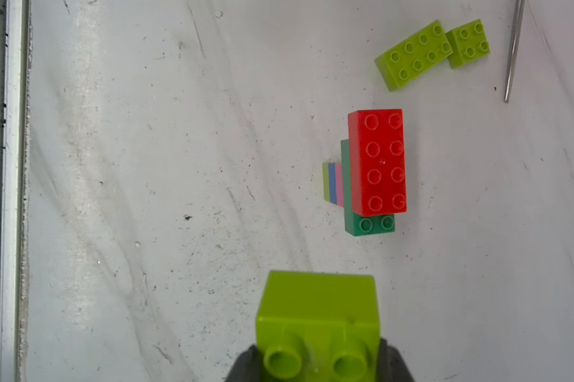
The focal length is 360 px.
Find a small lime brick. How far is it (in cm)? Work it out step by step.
Pixel: (318, 318)
Edge pixels: (257, 347), (377, 353)
Size in pixels = sqrt((377 - 257)^2 + (353 - 347)^2) = 120 px
Actual size ≈ 3.1 cm
Depth = focal length * actual size / size in pixels = 360 * 3.1 / 120 = 9.3 cm
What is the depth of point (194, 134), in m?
0.294
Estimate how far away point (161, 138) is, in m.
0.288
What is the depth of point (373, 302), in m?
0.097
